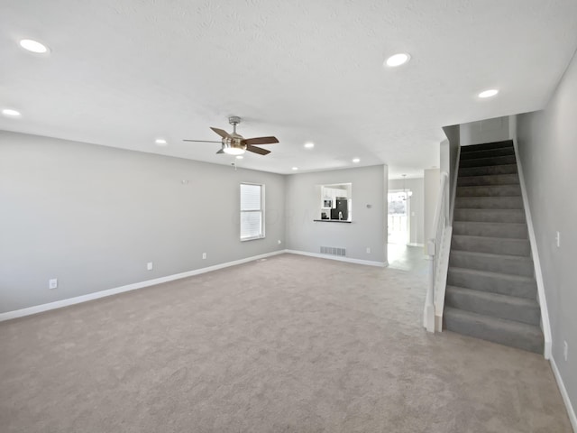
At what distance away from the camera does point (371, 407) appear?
1.81 metres

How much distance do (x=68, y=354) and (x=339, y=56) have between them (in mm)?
3594

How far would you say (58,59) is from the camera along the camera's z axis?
5.61 ft

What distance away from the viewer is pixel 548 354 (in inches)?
91.0

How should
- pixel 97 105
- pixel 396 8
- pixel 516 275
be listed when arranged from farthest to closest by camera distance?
1. pixel 516 275
2. pixel 97 105
3. pixel 396 8

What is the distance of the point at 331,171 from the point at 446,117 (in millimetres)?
4089

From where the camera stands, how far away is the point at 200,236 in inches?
215

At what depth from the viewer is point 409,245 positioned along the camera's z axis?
349 inches

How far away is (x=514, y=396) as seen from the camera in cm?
189

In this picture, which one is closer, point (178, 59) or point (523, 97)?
point (178, 59)

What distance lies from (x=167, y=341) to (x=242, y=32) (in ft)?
9.58

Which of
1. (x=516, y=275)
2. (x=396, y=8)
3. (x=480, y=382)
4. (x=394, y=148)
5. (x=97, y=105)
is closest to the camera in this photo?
(x=396, y=8)

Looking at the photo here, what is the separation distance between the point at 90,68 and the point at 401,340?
12.1 ft

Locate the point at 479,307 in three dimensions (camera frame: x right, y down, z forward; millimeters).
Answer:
(2169, 1031, 2840)

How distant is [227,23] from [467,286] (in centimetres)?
361

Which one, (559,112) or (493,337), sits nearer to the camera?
(559,112)

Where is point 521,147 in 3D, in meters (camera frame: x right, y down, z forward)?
(3.60, -1.07, 3.86)

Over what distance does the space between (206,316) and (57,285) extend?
235cm

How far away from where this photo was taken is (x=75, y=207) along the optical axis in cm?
379

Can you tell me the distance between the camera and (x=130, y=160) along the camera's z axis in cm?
435

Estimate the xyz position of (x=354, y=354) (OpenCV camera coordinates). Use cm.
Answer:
(65, 135, 246)

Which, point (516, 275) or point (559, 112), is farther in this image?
point (516, 275)

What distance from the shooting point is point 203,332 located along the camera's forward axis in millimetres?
2893
